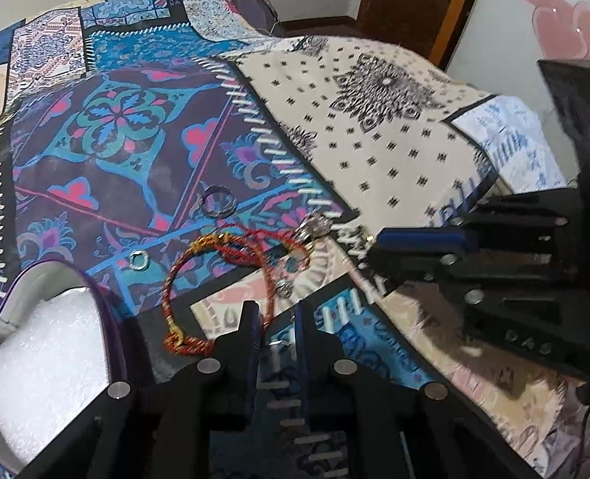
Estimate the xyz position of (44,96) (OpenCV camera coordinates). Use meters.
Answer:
(-0.219, -0.127, 0.166)

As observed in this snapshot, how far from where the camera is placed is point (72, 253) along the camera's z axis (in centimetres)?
12.8

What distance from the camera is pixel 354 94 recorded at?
0.23 meters

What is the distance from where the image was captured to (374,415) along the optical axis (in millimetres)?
58

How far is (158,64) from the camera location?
0.702 ft

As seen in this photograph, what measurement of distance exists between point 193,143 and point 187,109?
0.105 feet

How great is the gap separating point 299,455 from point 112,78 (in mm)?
289

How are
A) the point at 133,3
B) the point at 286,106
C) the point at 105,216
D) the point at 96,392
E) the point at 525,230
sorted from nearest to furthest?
1. the point at 96,392
2. the point at 525,230
3. the point at 105,216
4. the point at 286,106
5. the point at 133,3

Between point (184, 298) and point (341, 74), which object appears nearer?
point (184, 298)

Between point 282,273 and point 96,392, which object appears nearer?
point 96,392

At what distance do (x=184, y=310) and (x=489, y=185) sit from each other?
7.58 inches

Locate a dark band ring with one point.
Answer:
[218, 201]

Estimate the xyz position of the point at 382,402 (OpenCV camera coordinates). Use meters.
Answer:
(0.022, 0.040, 0.062)

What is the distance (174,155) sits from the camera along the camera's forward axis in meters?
0.17

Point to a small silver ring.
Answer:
(137,258)

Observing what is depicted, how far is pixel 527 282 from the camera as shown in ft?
0.29

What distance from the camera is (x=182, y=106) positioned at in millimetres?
184

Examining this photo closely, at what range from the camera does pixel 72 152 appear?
14.9 cm

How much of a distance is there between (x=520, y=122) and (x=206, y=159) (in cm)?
26.5

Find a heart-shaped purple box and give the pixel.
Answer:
(38, 358)
